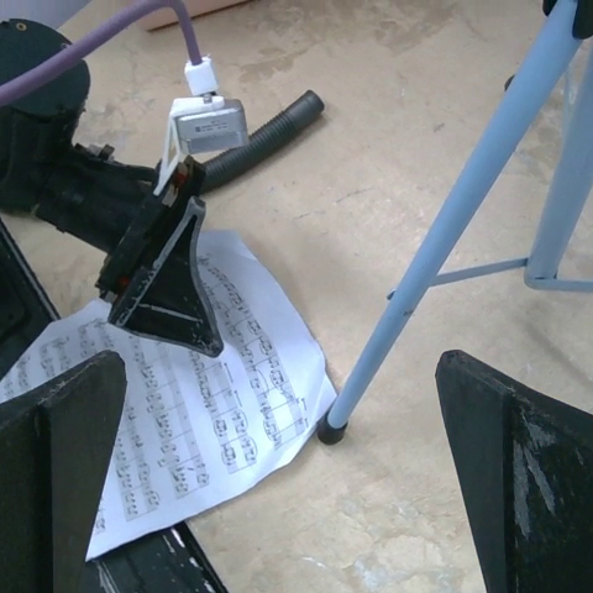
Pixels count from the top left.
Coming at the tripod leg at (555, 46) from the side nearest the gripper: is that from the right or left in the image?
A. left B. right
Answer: A. left
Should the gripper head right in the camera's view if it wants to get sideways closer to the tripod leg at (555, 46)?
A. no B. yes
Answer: B. yes
